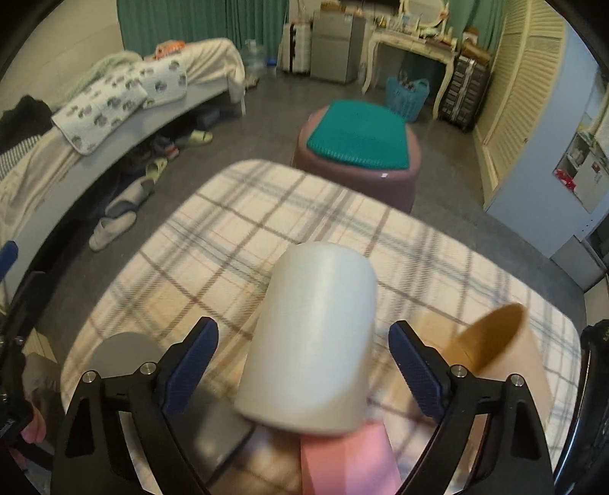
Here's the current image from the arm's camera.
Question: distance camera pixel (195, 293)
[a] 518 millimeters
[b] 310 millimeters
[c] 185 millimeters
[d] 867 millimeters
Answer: [c]

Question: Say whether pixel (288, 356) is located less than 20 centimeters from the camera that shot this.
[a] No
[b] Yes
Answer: [b]

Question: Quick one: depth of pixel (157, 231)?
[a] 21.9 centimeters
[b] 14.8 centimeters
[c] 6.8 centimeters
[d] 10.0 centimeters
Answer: [a]

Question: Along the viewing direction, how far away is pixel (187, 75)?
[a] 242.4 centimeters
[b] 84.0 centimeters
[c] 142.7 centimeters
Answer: [b]

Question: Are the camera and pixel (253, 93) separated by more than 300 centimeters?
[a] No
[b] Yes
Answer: [a]

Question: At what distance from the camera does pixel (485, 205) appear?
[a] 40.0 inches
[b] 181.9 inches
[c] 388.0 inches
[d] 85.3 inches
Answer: [a]

